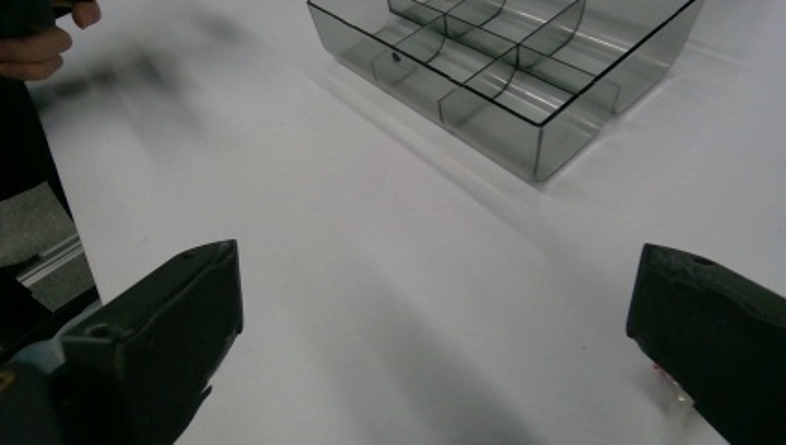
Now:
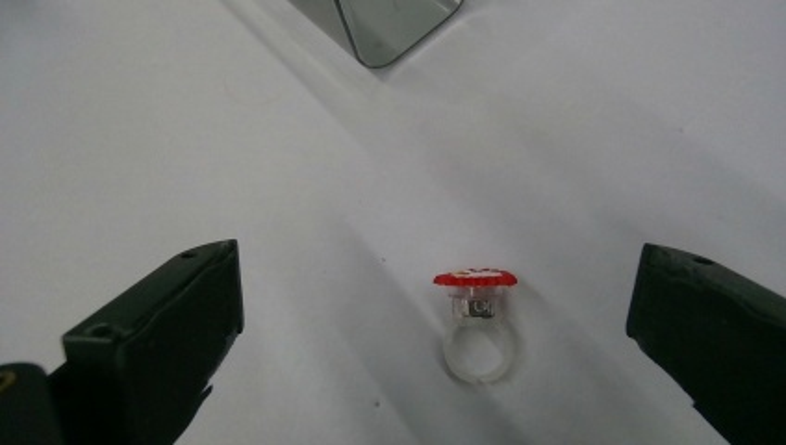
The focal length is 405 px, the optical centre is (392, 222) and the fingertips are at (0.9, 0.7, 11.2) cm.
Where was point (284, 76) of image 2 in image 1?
[450, 188]
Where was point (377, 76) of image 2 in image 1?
[535, 188]
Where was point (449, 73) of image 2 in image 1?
[601, 185]
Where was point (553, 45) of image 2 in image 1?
[687, 163]
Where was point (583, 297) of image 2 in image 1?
out of view
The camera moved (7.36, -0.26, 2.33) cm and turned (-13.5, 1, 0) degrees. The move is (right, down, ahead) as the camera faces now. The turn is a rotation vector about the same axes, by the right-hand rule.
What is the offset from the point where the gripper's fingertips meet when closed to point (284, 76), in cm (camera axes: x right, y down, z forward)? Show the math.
In image 1: (450, 188)
Lens distortion: small
Without the rotation = (450, 188) rotated by (13.5, -1, 0) degrees = (445, 88)
Disparity in x = 445 - 284 = 161 px
Pixels from centre = 445 - 392 = 53 px
Depth = (focal length × move right - pixels from centre × move ahead) / disparity = (405 × 7.36 - 53 × 2.33) / 161 = (2980.8 - 123.49) / 161 = 2857.31 / 161 = 17.7 cm
Right of the camera = (x - centre x) × depth / focal length = (284 - 392) × 17.7 / 405 = -4.7 cm
Down from the camera = (y - centre y) × depth / focal length = (76 - 222) × 17.7 / 405 = -6.4 cm
From the fingertips = (right, down, depth) - fingertips = (-4.7, -6.4, 17.7) - (0.9, 0.7, 11.2) = (-5.6, -7.1, 6.5) cm
Between the fingers? no
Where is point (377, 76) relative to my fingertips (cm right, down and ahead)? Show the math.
In image 1: (535, 188)
Lens distortion: small
Without the rotation = (535, 188) rotated by (13.5, -1, 0) degrees = (534, 89)
Disparity in x = 534 - 377 = 157 px
Pixels from centre = 534 - 392 = 142 px
Depth = (focal length × move right - pixels from centre × move ahead) / disparity = (405 × 7.36 - 142 × 2.33) / 157 = (2980.8 - 330.86) / 157 = 2649.94 / 157 = 16.9 cm
Right of the camera = (x - centre x) × depth / focal length = (377 - 392) × 16.9 / 405 = -0.6 cm
Down from the camera = (y - centre y) × depth / focal length = (76 - 222) × 16.9 / 405 = -6.1 cm
From the fingertips = (right, down, depth) - fingertips = (-0.6, -6.1, 16.9) - (0.9, 0.7, 11.2) = (-1.5, -6.8, 5.7) cm
Between the fingers? no
